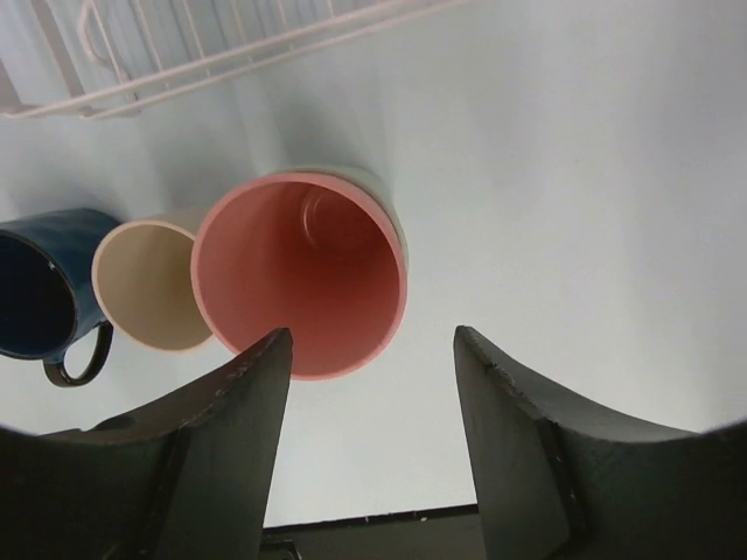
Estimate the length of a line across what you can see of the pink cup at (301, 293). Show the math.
Real size ≈ 8.7 cm
Opposite edges: (289, 172), (310, 379)
Apparent size = √((310 - 289)² + (379 - 172)²) = 208 px
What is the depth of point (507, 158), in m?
0.309
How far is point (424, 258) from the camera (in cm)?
33.8
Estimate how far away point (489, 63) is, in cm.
29.0
